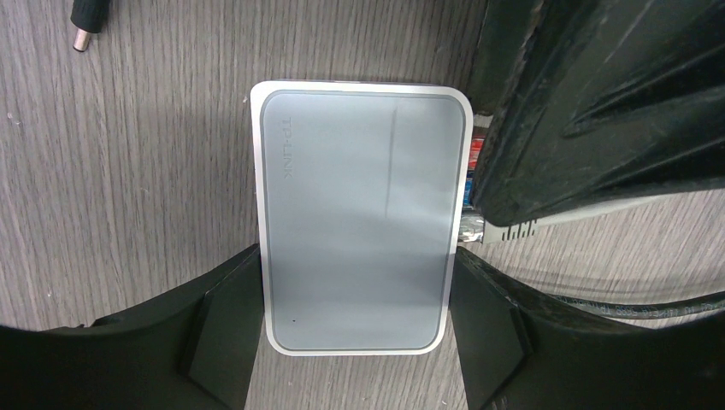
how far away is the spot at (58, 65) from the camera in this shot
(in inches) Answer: 4.9
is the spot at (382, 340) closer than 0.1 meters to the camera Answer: No
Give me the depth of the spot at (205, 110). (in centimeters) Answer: 13.2
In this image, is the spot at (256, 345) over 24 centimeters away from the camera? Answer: No
